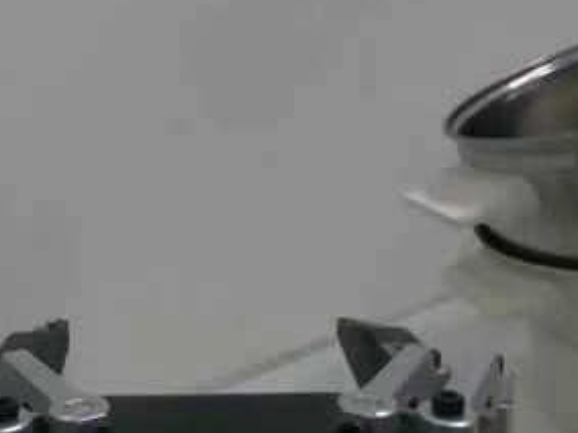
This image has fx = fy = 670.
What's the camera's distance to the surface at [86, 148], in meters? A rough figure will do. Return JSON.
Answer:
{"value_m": 0.65}
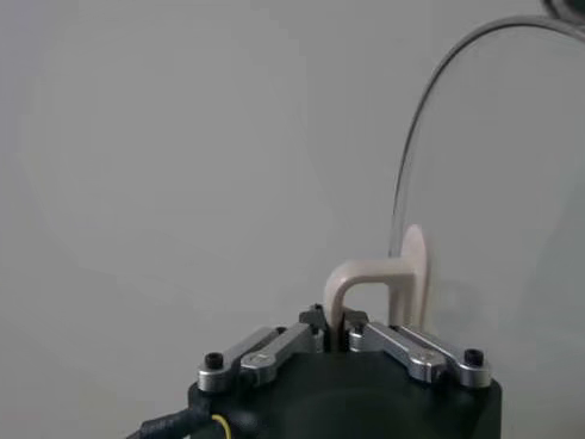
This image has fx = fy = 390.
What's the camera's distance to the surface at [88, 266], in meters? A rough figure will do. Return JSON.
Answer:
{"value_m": 0.66}
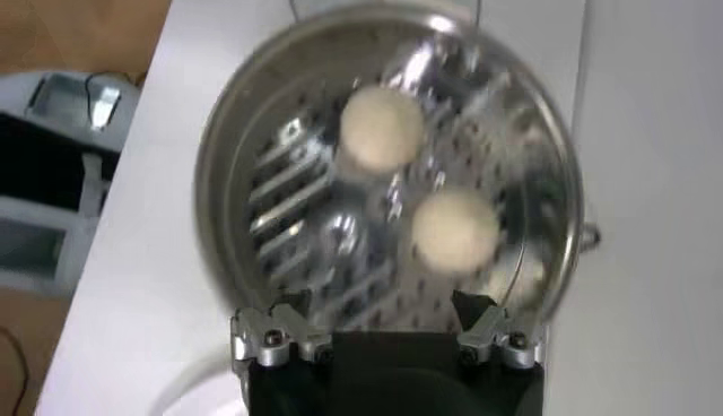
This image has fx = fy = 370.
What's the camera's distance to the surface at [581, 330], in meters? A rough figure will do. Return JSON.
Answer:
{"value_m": 0.50}
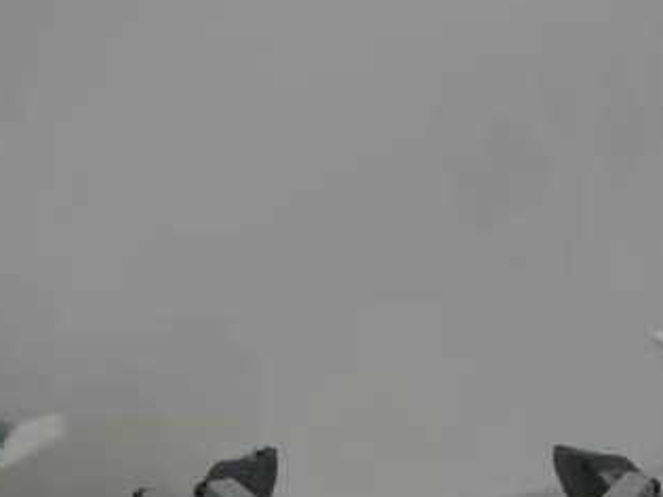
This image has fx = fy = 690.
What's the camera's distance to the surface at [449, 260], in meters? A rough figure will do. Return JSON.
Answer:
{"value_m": 0.65}
